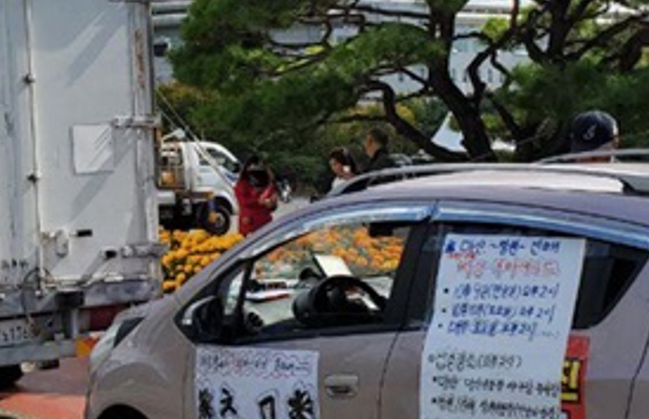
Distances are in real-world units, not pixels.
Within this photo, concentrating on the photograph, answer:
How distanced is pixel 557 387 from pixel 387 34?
417 inches

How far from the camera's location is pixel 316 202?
5.02m

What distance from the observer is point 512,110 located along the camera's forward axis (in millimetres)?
15536

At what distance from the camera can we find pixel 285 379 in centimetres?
475

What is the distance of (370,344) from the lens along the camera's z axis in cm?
448

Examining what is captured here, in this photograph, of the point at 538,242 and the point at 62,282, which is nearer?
the point at 538,242

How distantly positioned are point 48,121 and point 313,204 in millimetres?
3963

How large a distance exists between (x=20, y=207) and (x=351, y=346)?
4.38m

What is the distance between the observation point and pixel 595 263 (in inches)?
157

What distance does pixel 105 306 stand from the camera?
346 inches

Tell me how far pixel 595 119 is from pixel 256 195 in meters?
5.93

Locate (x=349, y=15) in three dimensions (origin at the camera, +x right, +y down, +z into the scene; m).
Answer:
(0.29, -2.31, 15.60)

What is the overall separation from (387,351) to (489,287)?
0.44m

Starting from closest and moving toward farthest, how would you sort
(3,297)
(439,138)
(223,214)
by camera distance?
(3,297) < (439,138) < (223,214)

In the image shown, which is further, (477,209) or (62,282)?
(62,282)

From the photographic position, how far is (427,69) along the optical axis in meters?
15.6

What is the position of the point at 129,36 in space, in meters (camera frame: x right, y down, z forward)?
(-1.33, -1.18, 8.84)

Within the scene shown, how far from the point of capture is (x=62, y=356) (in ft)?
28.3

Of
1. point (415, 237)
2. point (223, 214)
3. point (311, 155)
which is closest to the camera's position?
point (415, 237)

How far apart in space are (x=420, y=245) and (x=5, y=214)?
4483 millimetres

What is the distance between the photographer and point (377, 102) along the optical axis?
17786mm

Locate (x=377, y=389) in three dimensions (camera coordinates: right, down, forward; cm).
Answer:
(18, 60, 439)

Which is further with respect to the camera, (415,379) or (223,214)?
(223,214)
